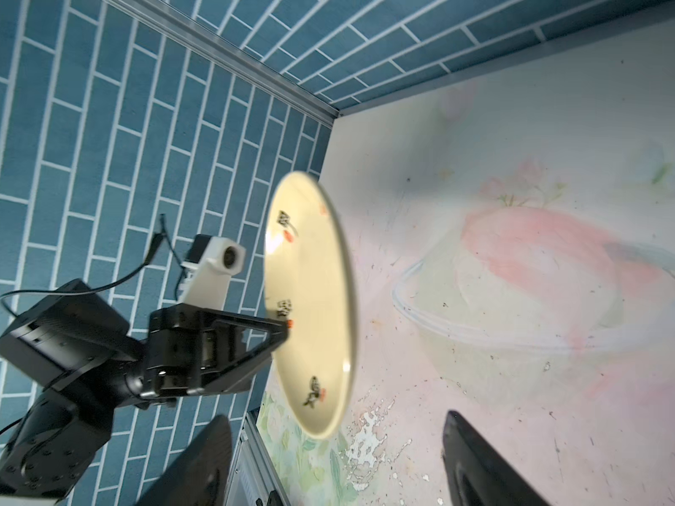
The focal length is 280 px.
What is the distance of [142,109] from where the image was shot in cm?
47.8

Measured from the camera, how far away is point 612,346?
0.754ft

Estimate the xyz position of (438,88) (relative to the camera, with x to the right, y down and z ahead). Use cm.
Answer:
(14.3, -21.7, 41.4)

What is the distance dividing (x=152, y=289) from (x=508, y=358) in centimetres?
59.6

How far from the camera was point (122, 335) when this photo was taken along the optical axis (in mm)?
227

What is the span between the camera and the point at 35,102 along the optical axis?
1.342ft

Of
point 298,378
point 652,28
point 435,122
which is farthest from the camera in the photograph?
point 435,122

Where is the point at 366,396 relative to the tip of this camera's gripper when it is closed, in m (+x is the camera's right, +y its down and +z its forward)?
(0.045, 0.144, 0.320)

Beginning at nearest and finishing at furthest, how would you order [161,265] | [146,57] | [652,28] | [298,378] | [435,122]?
[298,378] < [652,28] < [435,122] < [146,57] < [161,265]

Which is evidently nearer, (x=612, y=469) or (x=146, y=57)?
(x=612, y=469)

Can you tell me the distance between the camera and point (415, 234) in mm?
398

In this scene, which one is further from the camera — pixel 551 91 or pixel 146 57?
pixel 146 57

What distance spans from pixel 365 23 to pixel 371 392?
1.522 ft

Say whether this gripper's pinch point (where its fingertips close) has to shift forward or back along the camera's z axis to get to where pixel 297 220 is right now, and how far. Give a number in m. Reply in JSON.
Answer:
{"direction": "forward", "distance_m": 0.121}

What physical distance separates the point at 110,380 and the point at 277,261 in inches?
6.58

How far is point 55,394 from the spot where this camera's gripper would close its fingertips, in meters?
0.247

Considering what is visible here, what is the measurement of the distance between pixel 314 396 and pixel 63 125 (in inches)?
21.77

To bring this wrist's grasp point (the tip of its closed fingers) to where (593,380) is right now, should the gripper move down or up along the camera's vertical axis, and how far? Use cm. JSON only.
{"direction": "down", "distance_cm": 4.3}

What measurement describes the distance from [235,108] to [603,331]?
2.029 ft

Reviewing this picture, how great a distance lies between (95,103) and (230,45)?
0.242m

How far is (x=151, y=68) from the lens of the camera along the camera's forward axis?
47.4 cm

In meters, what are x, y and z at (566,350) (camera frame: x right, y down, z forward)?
(0.197, 0.078, 0.251)

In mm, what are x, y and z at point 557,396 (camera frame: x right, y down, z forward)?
(189, 115, 250)

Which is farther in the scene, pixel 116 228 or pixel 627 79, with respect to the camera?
pixel 116 228

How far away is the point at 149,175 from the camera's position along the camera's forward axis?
50.4 cm

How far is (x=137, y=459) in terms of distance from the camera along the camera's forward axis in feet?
1.942

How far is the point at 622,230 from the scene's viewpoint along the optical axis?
0.785 ft
